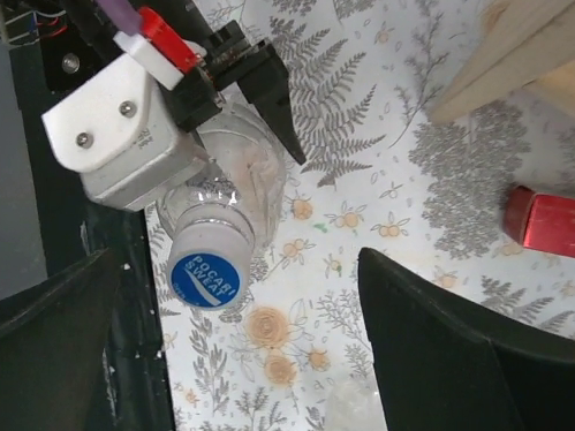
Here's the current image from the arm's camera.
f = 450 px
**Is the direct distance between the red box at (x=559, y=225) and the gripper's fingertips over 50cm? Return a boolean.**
False

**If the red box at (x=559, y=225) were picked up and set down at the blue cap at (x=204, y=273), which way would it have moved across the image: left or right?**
left

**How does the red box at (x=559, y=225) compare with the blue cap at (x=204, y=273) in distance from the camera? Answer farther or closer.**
farther

